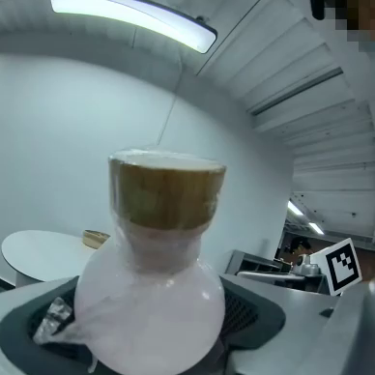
Input: The spot at pixel (27, 258) and the spot at pixel (34, 205): which is further from the camera?
Output: the spot at pixel (34, 205)
Input: What's the depth to the spot at pixel (102, 82) in centimeters?
Output: 99.1 centimeters
Input: Camera-to-spot at pixel (198, 150) range in centimeters?
Output: 136.4 centimeters
